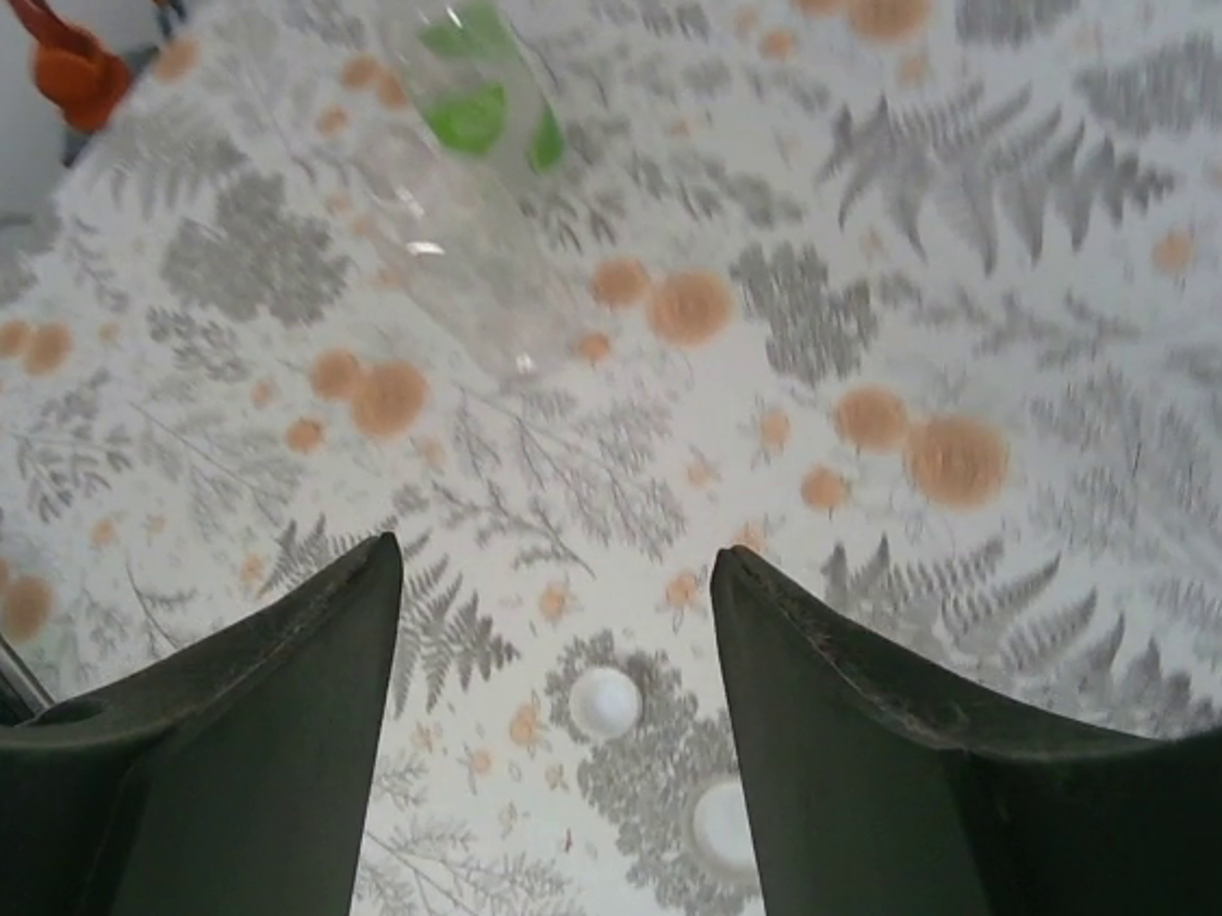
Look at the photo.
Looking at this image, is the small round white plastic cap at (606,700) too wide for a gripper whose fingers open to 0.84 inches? Yep.
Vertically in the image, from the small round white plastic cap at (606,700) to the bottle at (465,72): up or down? Up.
